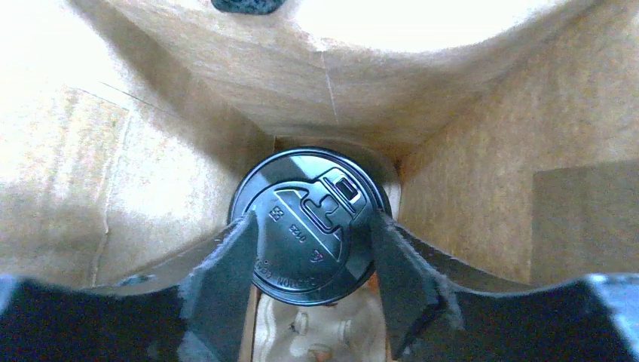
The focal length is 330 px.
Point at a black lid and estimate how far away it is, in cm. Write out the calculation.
Pixel: (313, 196)
Endpoints: (285, 152), (342, 296)
Size in the image = sqrt((342 - 285)**2 + (296 - 152)**2) = 155 px
True size ~ 7.6 cm
Depth = focal length * true size / size in the image = 330 * 7.6 / 155 = 16.2 cm
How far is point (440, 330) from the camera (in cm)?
6.7
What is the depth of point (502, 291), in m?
0.062
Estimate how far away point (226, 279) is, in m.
0.095
